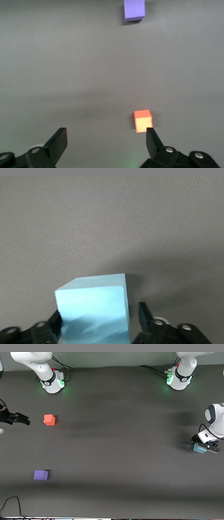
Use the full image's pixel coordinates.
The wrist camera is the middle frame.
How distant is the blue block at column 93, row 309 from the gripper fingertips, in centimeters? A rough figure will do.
5cm.
